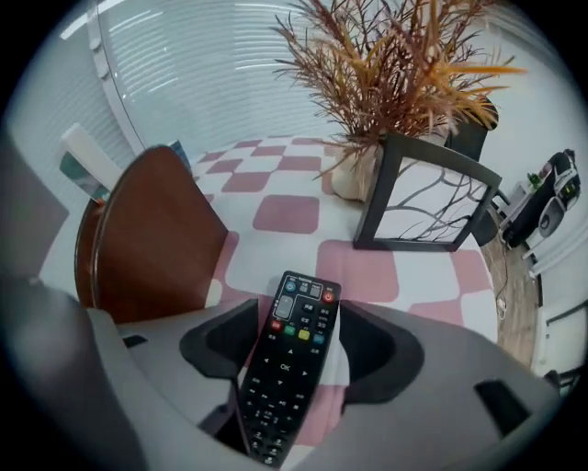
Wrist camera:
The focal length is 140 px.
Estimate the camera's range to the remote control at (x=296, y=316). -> 8.6 centimetres
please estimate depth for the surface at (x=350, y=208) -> 17.7 centimetres
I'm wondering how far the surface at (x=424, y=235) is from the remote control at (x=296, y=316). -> 15.5 centimetres
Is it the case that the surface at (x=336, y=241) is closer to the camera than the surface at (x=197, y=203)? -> No
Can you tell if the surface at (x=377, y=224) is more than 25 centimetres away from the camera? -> No
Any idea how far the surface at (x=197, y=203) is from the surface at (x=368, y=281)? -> 18.1 centimetres
